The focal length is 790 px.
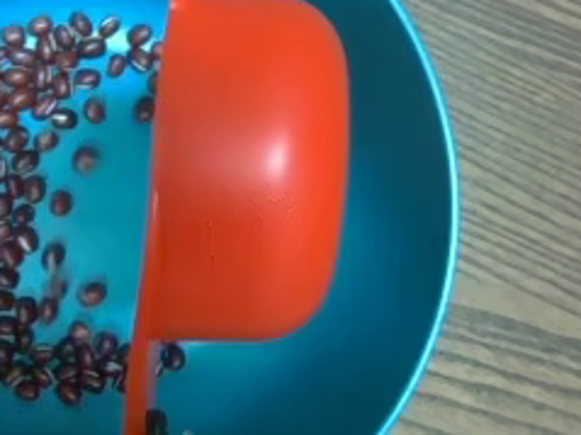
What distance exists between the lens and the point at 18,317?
216 mm

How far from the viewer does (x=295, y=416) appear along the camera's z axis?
7.85 inches

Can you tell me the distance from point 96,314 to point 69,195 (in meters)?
0.036

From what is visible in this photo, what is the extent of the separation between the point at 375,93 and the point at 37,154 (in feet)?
0.315

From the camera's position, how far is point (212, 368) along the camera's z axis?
229 mm

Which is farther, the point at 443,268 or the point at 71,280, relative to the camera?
the point at 71,280

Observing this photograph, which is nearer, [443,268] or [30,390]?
[443,268]

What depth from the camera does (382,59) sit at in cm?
18.9

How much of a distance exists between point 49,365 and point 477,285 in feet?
0.512

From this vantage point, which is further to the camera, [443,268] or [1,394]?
[1,394]

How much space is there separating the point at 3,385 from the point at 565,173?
0.210 m

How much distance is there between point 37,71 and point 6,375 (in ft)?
0.287

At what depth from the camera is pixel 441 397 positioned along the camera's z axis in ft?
0.957

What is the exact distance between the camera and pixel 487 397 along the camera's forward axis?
0.971ft

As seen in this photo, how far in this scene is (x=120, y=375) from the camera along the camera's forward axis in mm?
221

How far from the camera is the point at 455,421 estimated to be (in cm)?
29.3

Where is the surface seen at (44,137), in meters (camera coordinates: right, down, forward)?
(-0.071, -0.023, 0.220)

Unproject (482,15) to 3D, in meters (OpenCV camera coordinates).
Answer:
(0.067, -0.073, 0.300)

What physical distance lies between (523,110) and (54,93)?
0.171 m

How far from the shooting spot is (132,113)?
0.747ft

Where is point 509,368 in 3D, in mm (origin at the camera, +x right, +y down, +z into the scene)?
(76, 54, 298)
